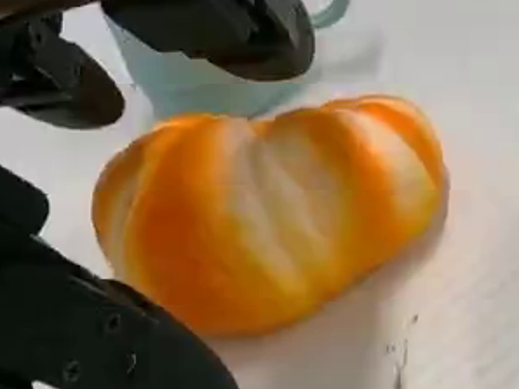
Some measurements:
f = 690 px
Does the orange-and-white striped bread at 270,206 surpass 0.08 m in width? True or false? False.
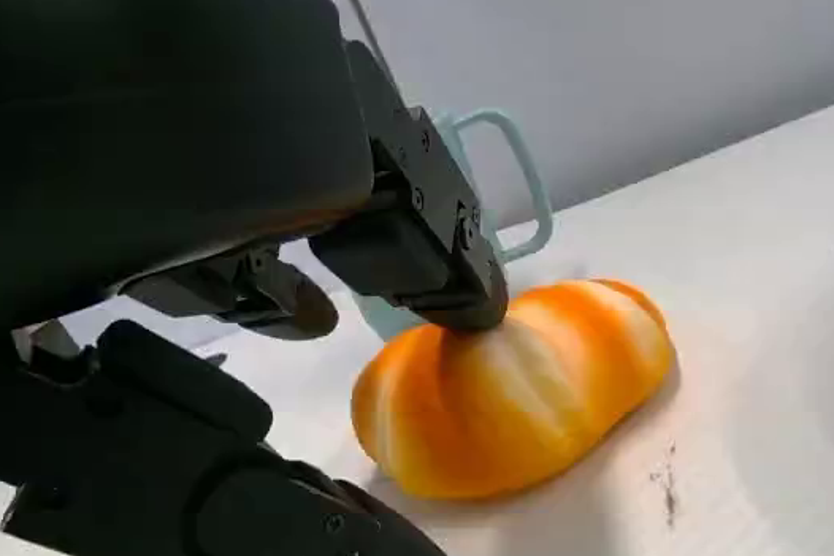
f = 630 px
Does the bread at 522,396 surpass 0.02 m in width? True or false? True.
